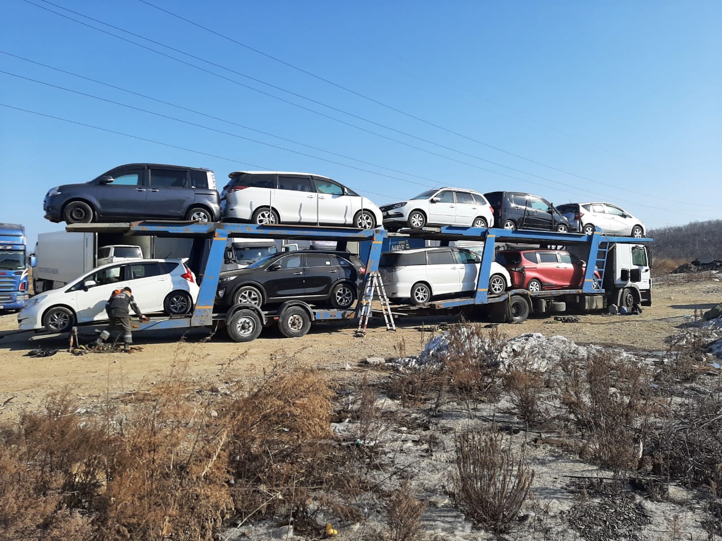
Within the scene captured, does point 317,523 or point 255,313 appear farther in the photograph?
point 255,313

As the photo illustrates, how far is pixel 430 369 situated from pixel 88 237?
11.5 meters

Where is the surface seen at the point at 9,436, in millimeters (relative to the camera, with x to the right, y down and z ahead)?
(-2392, 1130, 3672)

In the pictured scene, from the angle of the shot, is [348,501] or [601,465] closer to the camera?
[348,501]

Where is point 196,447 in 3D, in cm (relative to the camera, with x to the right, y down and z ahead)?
(-114, 123, 374)

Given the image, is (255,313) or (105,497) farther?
(255,313)

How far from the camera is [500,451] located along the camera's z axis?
4227mm

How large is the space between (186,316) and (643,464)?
9265mm

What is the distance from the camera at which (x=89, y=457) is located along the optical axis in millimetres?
3643

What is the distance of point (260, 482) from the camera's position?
4.24 meters

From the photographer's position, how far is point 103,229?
35.7 feet

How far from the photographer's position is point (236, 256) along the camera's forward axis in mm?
16938

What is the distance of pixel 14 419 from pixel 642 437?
6.91 meters

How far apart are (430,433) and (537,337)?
468 centimetres

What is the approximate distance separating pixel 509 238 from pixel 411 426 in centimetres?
1104

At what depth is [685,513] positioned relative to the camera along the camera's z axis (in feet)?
13.5

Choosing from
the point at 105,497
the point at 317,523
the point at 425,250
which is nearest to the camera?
the point at 105,497

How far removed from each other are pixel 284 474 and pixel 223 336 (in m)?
9.20

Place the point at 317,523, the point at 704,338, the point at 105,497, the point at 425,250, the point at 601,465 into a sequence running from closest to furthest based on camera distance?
1. the point at 105,497
2. the point at 317,523
3. the point at 601,465
4. the point at 704,338
5. the point at 425,250

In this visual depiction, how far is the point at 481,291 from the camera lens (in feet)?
50.6

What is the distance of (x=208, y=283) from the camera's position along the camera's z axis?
1172 centimetres

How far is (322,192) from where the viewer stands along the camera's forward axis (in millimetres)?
13391

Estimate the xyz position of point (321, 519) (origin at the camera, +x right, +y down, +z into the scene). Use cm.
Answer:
(-29, 183, 398)
